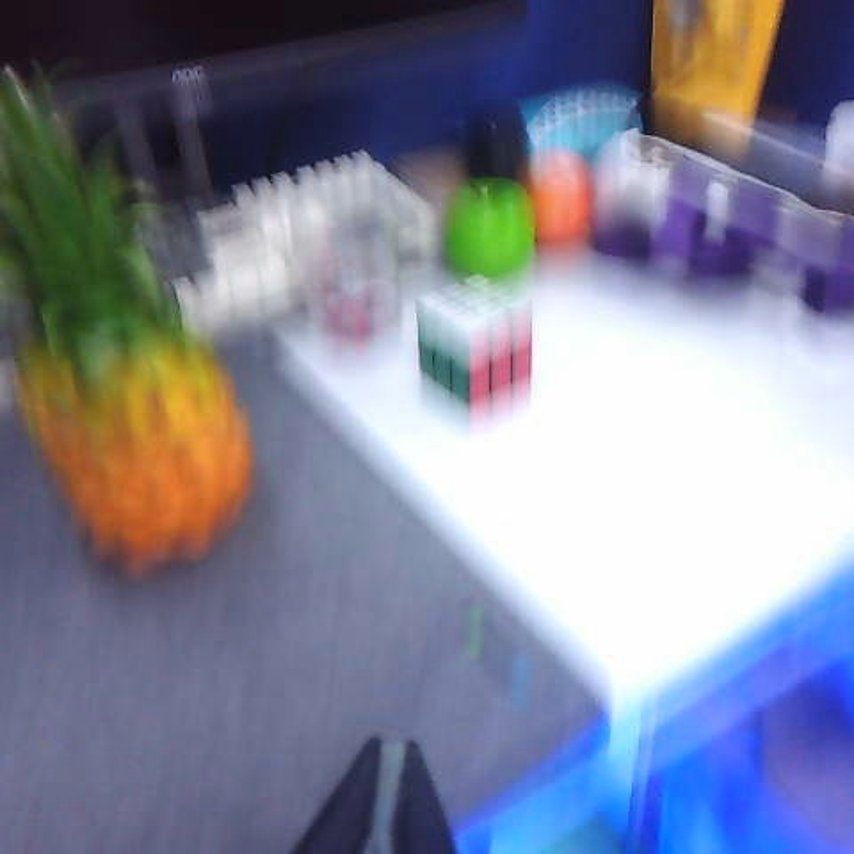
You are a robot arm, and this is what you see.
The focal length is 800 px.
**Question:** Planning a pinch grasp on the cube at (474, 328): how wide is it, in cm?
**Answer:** 7.7

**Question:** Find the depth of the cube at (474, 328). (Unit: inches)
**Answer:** 20.3

